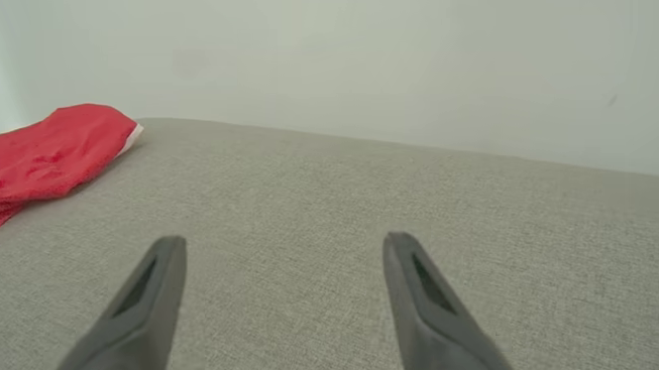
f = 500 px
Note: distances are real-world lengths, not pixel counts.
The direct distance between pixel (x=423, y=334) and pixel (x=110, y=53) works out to 90.8 cm.
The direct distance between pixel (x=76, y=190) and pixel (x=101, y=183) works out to 2.1 cm.
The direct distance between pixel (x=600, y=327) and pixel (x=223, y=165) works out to 30.5 cm.
